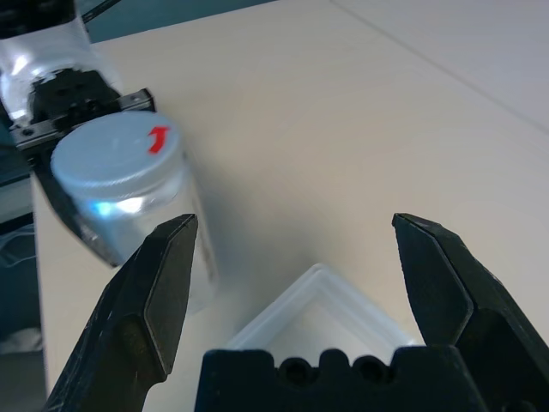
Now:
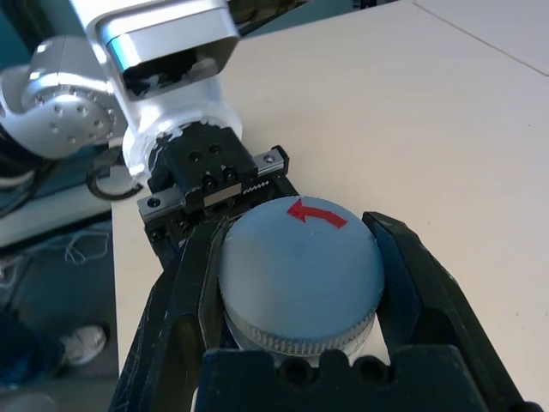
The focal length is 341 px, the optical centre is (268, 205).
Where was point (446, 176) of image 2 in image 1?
[344, 141]
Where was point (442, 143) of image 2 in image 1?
[343, 114]
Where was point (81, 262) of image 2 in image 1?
[14, 264]
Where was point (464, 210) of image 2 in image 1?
[357, 168]
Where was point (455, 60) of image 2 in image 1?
[359, 44]
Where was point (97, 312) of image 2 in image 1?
[34, 313]
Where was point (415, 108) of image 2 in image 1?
[322, 86]
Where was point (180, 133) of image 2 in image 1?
[53, 77]
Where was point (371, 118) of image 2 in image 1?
[283, 95]
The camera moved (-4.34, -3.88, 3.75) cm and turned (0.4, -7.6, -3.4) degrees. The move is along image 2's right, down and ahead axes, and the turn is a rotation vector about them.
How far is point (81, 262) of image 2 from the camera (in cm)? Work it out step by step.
Match in image 1: (14, 264)
Lens distortion: small
Without the rotation = (14, 264) rotated by (-0.4, 7.6, 3.4) degrees = (75, 249)
Disparity in y = 249 - 262 = -13 px
Pixels from centre = 249 - 205 = 44 px
Depth = (focal length * move down - pixels from centre * move ahead) / disparity = (341 * (-3.88) - 44 * 3.75) / (-13) = (-1323.08 - 165) / (-13) = -1488.08 / (-13) = 114.5 cm
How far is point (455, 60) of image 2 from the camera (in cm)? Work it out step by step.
Match in image 1: (359, 44)
Lens distortion: small
Without the rotation = (359, 44) rotated by (-0.4, 7.6, 3.4) degrees = (419, 47)
Disparity in x = 419 - 455 = -36 px
Pixels from centre = 419 - 268 = 151 px
Depth = (focal length * move right - pixels from centre * move ahead) / disparity = (341 * (-4.34) - 151 * 3.75) / (-36) = (-1479.94 - 566.25) / (-36) = -2046.19 / (-36) = 56.8 cm
